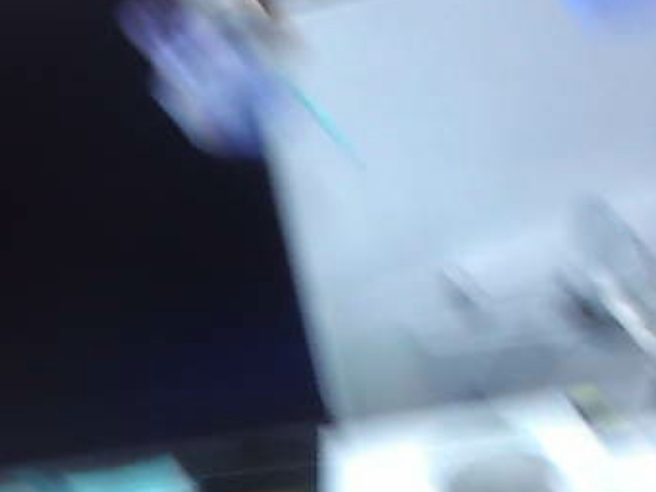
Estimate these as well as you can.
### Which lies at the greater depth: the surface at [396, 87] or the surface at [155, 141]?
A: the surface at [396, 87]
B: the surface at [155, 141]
A: the surface at [396, 87]

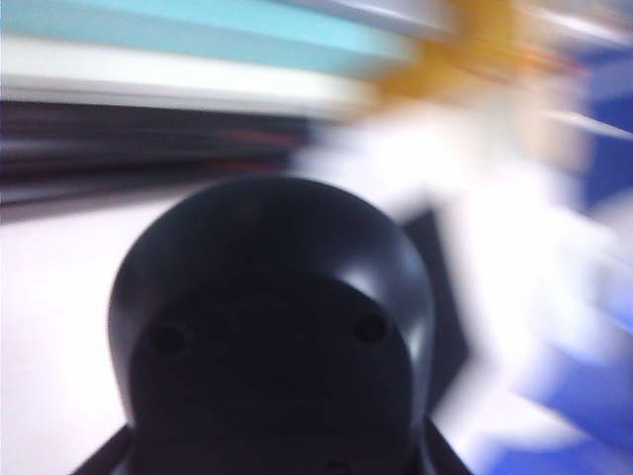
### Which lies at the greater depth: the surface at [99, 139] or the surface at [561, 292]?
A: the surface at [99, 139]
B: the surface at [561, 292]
B: the surface at [561, 292]

